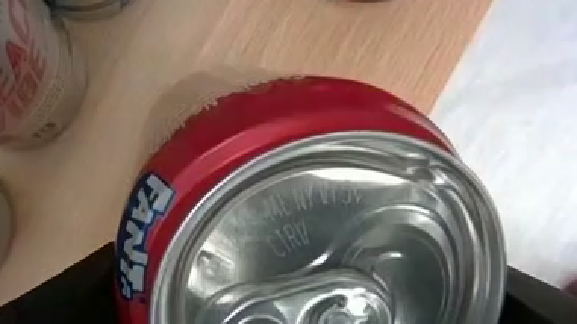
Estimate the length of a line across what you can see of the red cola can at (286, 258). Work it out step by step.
Real size ≈ 5.9 cm
Opposite edges: (118, 258), (505, 258)
Size in pixels = 505 − 118 = 387 px
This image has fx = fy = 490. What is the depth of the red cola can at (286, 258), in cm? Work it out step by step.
Depth = focal length × real size / size in pixels = 490 × 5.9 / 387 = 7.5 cm
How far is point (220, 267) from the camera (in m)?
0.07
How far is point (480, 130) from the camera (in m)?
0.36
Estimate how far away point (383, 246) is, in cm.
7.4
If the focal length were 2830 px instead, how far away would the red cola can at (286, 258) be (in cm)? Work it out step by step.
Depth = focal length × real size / size in pixels = 2830 × 5.9 / 387 = 43.1 cm
